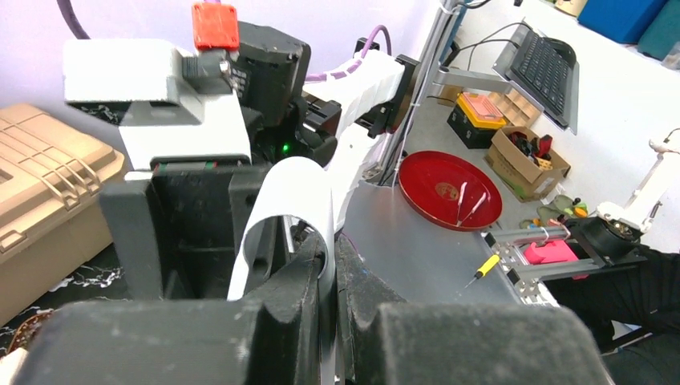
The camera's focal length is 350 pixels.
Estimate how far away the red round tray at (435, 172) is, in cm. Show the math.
True span ≈ 29.2 cm
Edges: (400, 167), (498, 216)
Span in pixels = √((498 − 400)² + (216 − 167)²) = 110 px
Depth = focal length × true span / span in pixels = 350 × 29.2 / 110 = 92.9 cm
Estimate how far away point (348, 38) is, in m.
0.667
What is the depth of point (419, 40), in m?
0.703
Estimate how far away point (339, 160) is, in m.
0.561
